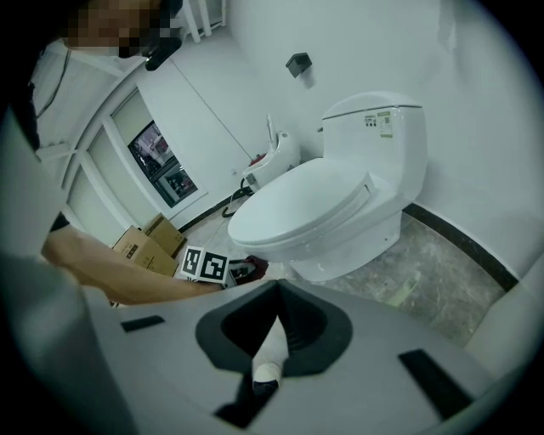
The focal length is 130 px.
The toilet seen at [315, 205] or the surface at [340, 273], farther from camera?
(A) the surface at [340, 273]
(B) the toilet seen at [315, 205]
A
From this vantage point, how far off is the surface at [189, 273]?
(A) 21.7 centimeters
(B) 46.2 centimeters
A
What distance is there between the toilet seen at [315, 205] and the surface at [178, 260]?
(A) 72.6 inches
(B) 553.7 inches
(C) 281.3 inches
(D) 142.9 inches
A
